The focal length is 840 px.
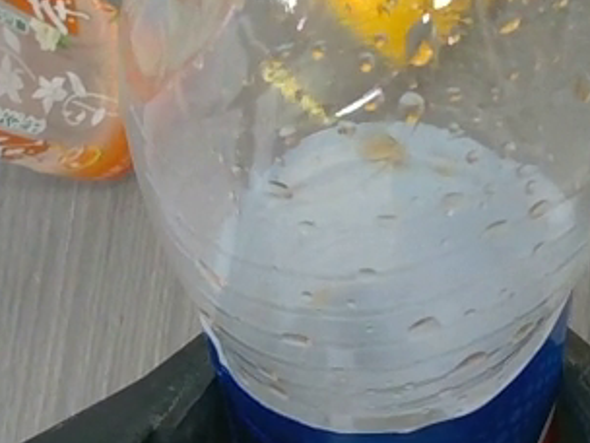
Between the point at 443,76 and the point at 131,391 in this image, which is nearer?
the point at 443,76

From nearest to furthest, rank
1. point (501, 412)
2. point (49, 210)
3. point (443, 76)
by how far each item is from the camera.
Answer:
point (443, 76), point (501, 412), point (49, 210)

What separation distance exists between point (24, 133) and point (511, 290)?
0.240 meters

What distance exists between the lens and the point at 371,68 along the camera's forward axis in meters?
0.076

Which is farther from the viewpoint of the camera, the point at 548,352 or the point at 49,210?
the point at 49,210

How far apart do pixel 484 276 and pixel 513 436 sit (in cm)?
3.2

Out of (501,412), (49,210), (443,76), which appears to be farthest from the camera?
(49,210)

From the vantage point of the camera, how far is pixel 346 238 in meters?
0.080

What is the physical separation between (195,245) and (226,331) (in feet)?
0.039

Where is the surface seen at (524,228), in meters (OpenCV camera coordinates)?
(0.023, 0.001, 0.081)

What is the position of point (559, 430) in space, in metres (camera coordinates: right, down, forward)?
(0.034, 0.027, 0.104)

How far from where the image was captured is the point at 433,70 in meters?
0.075

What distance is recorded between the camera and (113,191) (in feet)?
1.177

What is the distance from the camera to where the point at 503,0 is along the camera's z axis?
7.4 centimetres

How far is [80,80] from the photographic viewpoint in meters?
0.307

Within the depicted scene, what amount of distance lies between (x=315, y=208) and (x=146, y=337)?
270mm

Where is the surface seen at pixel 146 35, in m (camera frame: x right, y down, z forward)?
(-0.015, -0.020, 0.092)

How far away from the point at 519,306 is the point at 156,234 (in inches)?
10.62

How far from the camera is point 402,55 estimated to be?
0.247 feet

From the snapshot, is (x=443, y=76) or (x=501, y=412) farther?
(x=501, y=412)

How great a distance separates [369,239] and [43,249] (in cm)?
31.2

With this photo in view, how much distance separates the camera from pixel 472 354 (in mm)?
89

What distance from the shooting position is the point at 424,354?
0.088m
